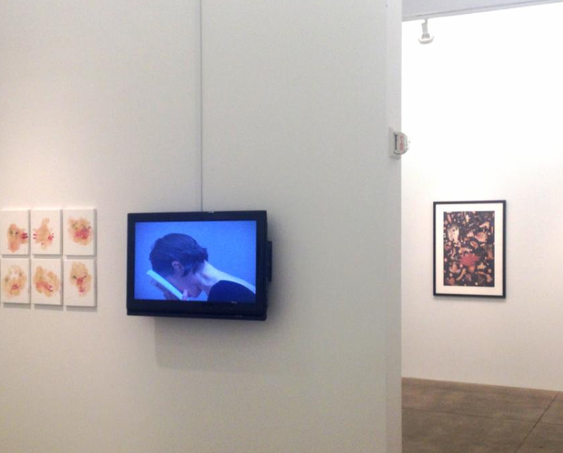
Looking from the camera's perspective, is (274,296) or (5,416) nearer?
(274,296)

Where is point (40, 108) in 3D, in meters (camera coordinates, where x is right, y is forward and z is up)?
(-1.47, 4.91, 0.72)

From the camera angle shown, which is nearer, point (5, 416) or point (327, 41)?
point (327, 41)

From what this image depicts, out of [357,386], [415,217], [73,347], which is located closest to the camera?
[357,386]

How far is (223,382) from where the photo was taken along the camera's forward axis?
4367mm

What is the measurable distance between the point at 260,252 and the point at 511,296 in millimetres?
5507

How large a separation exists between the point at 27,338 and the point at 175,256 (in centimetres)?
129

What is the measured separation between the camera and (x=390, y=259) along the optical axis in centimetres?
405

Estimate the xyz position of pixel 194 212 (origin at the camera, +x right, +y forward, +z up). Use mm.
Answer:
(-464, 4263, 72)

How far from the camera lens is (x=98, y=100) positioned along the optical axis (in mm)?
4756

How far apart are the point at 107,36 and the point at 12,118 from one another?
83 cm

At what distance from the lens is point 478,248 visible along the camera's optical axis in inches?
357

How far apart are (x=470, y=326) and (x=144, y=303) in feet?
18.3

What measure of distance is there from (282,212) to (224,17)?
3.72 ft

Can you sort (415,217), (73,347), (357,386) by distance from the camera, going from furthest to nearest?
(415,217)
(73,347)
(357,386)

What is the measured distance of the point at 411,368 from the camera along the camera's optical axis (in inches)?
374

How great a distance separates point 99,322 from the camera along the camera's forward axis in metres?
4.73

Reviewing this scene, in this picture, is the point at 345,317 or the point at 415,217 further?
the point at 415,217

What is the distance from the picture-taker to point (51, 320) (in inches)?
192

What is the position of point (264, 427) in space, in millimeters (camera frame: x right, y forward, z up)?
(-93, 4262, -1082)

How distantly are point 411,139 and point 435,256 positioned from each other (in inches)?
56.7

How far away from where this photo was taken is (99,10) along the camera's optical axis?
477 centimetres

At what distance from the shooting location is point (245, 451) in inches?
169
